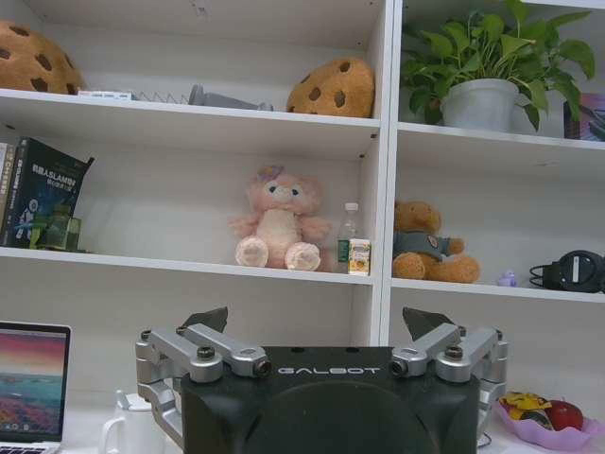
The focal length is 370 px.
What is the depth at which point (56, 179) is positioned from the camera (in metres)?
0.929

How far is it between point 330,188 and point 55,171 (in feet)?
2.342

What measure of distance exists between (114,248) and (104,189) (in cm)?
16.8

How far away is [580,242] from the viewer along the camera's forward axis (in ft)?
3.431

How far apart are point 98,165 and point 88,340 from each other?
0.475 m

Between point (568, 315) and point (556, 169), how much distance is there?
40.4 cm

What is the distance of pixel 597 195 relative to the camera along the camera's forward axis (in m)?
1.063

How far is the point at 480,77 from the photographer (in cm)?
84.9

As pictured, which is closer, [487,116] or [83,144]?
[487,116]

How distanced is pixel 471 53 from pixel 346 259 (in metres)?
0.547

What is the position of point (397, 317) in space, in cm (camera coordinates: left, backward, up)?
(-26.5, -98.6, -23.5)

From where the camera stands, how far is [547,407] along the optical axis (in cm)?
85.3

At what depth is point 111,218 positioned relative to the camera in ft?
3.301

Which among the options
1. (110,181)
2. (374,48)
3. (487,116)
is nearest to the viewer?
(487,116)

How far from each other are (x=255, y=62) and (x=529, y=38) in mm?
691

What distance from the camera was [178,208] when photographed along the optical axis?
1015 millimetres

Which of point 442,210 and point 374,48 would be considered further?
point 442,210

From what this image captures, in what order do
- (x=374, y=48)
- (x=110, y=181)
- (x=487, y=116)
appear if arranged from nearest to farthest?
(x=487, y=116) < (x=374, y=48) < (x=110, y=181)

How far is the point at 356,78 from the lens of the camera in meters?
0.892

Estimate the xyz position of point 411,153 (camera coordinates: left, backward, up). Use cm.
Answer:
(-29.3, -95.3, 19.6)

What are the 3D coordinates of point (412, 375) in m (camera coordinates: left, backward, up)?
(-0.038, -0.123, -0.049)

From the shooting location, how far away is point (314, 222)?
35.65 inches

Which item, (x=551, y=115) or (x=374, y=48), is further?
(x=551, y=115)
